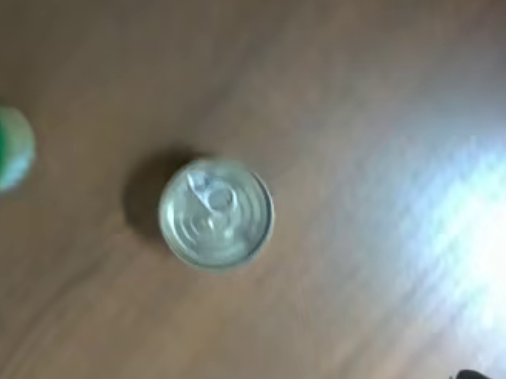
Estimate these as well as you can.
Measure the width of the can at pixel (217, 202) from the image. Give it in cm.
7.6

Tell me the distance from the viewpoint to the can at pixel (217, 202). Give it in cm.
33.3

